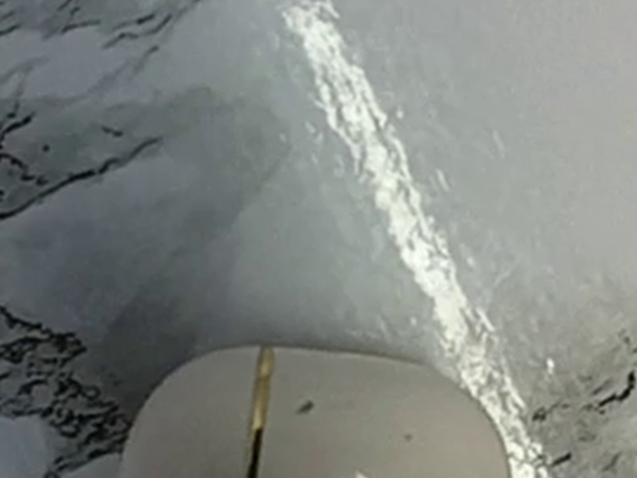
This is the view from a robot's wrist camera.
More than 14 cm between the camera and point (458, 441)? Yes or no?
No
What's the range from the camera to point (626, 233)?
10.0 cm
camera to point (631, 287) distance pls
10.1 cm
What depth does the camera see point (354, 320) at?
9.9 cm
Give the depth of point (105, 128) relative to the camera.
9.8 cm
Tell me how far into the scene point (512, 268) sits, measured from the camera.
10.0 cm
